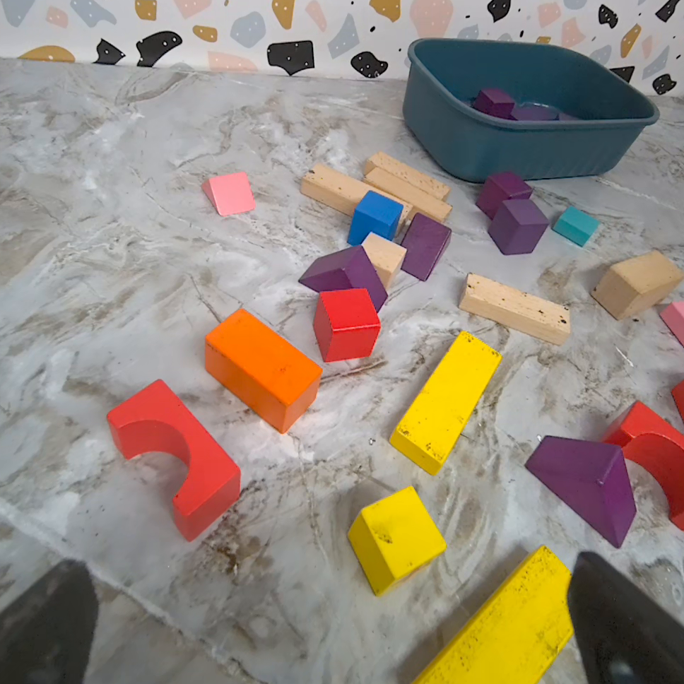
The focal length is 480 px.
(1) For someone facing the camera, would it be right to tell them the small plain wooden cube @ (644, 278) is on their right compared to the yellow bar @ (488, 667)?
Solution: No
(2) Suppose we store range-from-camera for the small plain wooden cube @ (644, 278) and the yellow cube @ (393, 534). Which gets the maximum of the two ranges, the small plain wooden cube @ (644, 278) or the yellow cube @ (393, 534)?
Solution: The small plain wooden cube
(3) To line the small plain wooden cube @ (644, 278) up vertically with the yellow cube @ (393, 534) in the picture, must the small plain wooden cube @ (644, 278) slide to the right?
Solution: No
(4) Suppose a leash fixed at the camera lets a toy go as far as the yellow cube @ (393, 534) at most. Could the toy get to the small plain wooden cube @ (644, 278)?
Solution: No
